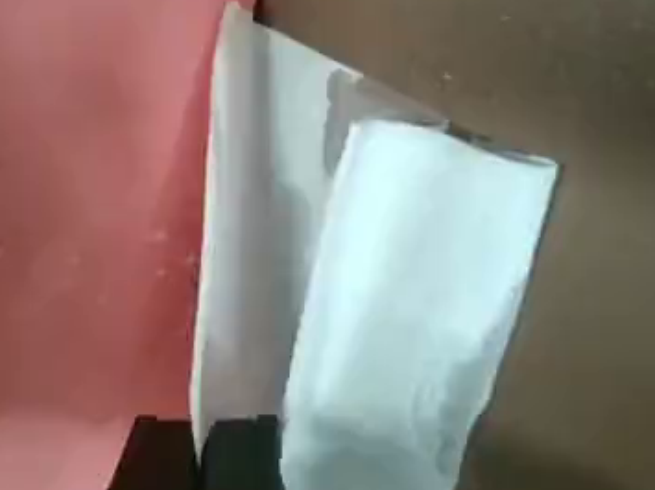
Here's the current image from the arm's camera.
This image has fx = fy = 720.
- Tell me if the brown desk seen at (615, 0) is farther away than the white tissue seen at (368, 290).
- no
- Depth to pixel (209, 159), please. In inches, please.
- ~6.2 in
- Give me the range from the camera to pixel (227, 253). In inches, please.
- ~6.4 in
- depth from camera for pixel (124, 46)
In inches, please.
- ~5.0 in
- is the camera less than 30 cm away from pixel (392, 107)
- yes
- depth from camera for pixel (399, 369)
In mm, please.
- ~155 mm
